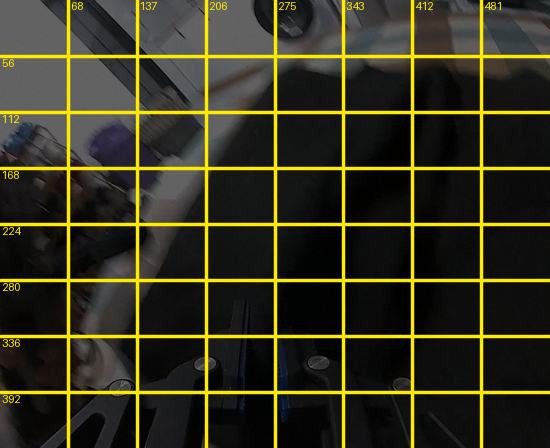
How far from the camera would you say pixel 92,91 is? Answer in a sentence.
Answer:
That's 1.466 m.
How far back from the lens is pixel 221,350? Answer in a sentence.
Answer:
Its depth is about 0.084 m.
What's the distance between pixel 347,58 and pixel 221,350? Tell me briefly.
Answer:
Somewhere around 0.419 m.
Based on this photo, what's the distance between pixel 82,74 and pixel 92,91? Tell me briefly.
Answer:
~0.169 m
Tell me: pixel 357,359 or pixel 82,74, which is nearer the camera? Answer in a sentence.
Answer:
The closer one is pixel 357,359.
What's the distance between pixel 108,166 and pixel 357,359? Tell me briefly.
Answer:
Somewhere around 1.693 m.
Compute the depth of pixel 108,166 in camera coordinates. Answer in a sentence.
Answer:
It's 1.384 m away.
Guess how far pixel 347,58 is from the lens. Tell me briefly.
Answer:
Depth: 0.351 m.
